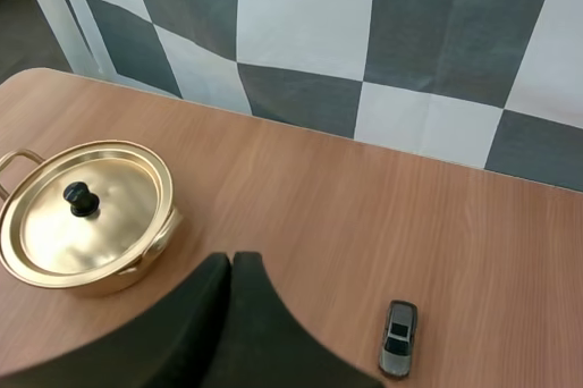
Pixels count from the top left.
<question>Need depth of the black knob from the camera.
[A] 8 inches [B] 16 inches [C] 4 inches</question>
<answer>B</answer>
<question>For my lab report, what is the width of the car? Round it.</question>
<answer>1 inch</answer>
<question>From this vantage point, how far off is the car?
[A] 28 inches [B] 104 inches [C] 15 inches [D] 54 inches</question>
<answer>C</answer>
